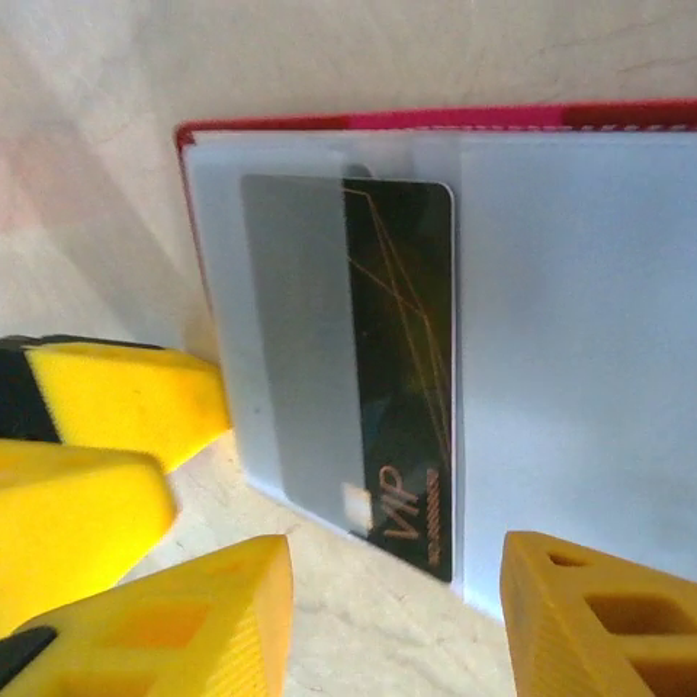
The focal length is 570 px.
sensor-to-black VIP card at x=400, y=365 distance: 11.0 cm
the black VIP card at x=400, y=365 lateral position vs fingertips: right: 0.1 cm
